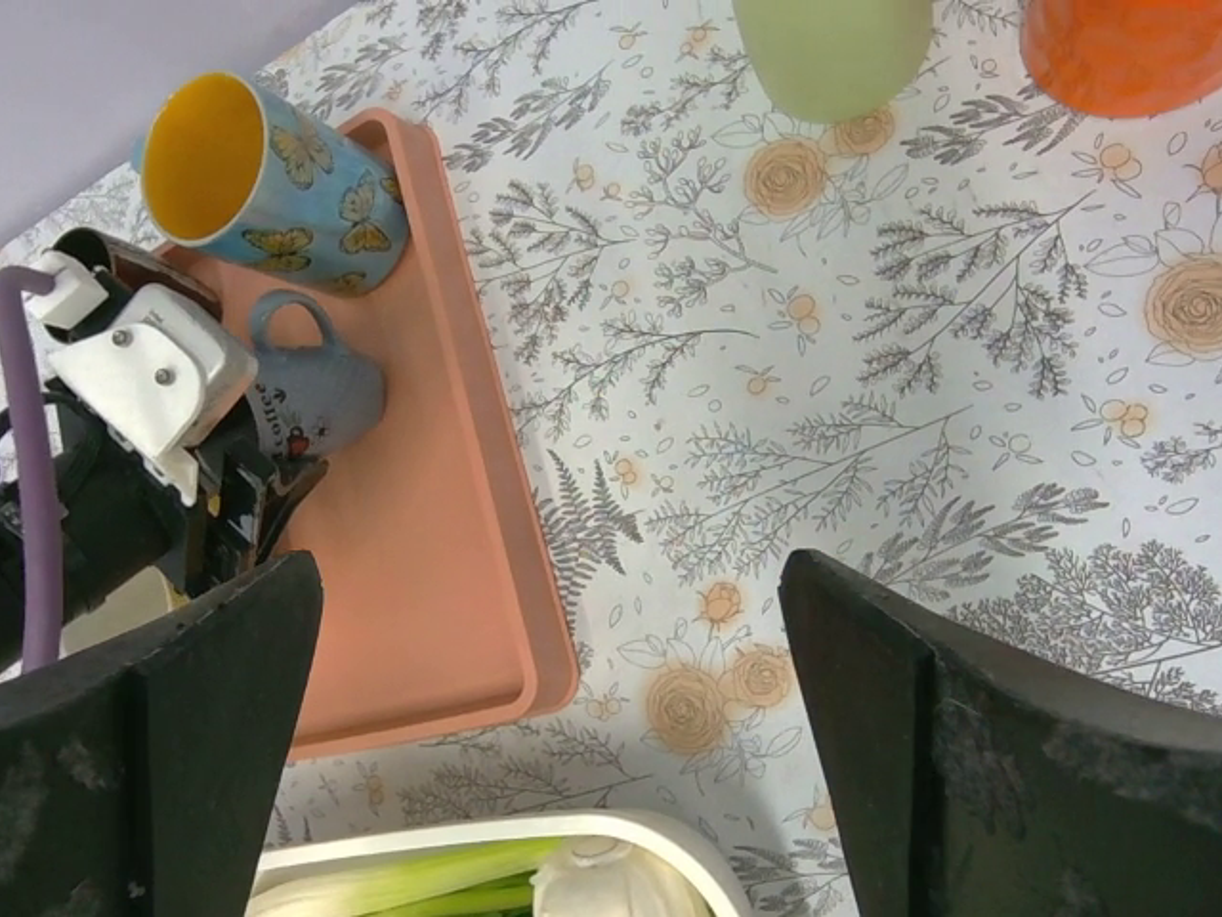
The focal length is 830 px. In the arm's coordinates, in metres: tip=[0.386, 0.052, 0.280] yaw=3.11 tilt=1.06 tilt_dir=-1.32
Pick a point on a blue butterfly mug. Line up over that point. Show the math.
Blue butterfly mug: pixel (268, 191)
Spot straight below the gripper: (807, 570)
Offset right in the image ≈ -0.209 m
Offset up in the image ≈ 0.171 m
Image right, in the arm's axes = (cos(yaw), sin(yaw)) = (cos(3.11), sin(3.11)) = (-1.000, 0.032)
Image up, in the arm's axes = (-sin(yaw), cos(yaw)) = (-0.032, -1.000)
Move = offset right × image right + offset up × image up = -0.209 × (-1.000, 0.032) + 0.171 × (-0.032, -1.000) = (0.204, -0.178) m
Goal = tip + move = (0.386, 0.052) + (0.204, -0.178) = (0.590, -0.126) m
Length of the move = √(0.204² + (-0.178)²) = 0.271 m
Lined up to begin with (within 0.02 m)? 0.271 ≥ 0.02, so no
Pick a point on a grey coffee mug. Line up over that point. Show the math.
Grey coffee mug: pixel (317, 383)
Spot straight below the gripper: (807, 570)
Offset right in the image ≈ -0.218 m
Offset up in the image ≈ 0.092 m
Image right, in the arm's axes = (cos(yaw), sin(yaw)) = (cos(3.11), sin(3.11)) = (-1.000, 0.032)
Image up, in the arm's axes = (-sin(yaw), cos(yaw)) = (-0.032, -1.000)
Move = offset right × image right + offset up × image up = -0.218 × (-1.000, 0.032) + 0.092 × (-0.032, -1.000) = (0.215, -0.099) m
Goal = tip + move = (0.386, 0.052) + (0.215, -0.099) = (0.601, -0.047) m
Length of the move = √(0.215² + (-0.099)²) = 0.237 m
Lined up to begin with (within 0.02 m)? 0.237 ≥ 0.02, so no
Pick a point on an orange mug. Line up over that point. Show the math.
Orange mug: pixel (1127, 58)
Spot straight below the gripper: (807, 570)
Offset right in the image ≈ 0.133 m
Offset up in the image ≈ 0.189 m
Image right, in the arm's axes = (cos(yaw), sin(yaw)) = (cos(3.11), sin(3.11)) = (-1.000, 0.032)
Image up, in the arm's axes = (-sin(yaw), cos(yaw)) = (-0.032, -1.000)
Move = offset right × image right + offset up × image up = 0.133 × (-1.000, 0.032) + 0.189 × (-0.032, -1.000) = (-0.139, -0.185) m
Goal = tip + move = (0.386, 0.052) + (-0.139, -0.185) = (0.247, -0.133) m
Length of the move = √((-0.139)² + (-0.185)²) = 0.231 m
Lined up to begin with (within 0.02 m)? 0.231 ≥ 0.02, so no
